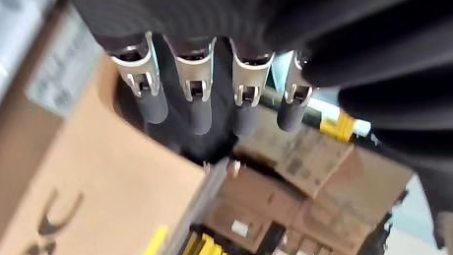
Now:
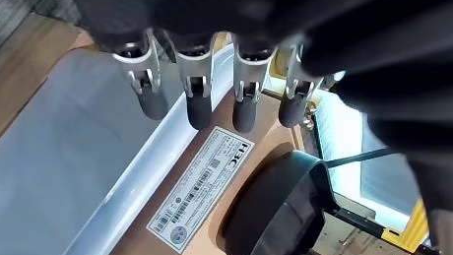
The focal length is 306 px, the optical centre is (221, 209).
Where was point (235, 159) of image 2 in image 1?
hidden
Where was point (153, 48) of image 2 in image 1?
on the gripper
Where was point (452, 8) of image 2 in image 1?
on the gripper
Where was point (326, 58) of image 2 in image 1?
on the gripper
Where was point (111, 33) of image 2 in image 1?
on the gripper
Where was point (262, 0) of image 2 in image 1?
on the gripper
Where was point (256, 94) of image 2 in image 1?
on the gripper
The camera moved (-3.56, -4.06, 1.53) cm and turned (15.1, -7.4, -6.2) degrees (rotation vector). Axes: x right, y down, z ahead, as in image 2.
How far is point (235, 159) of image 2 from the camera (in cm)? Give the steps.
Match in image 1: hidden, so can't triangulate
Depth by eye ≈ 29.6 cm
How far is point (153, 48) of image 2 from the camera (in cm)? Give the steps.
Match in image 1: it moves with the camera, so can't triangulate
Depth by eye ≈ 10.6 cm
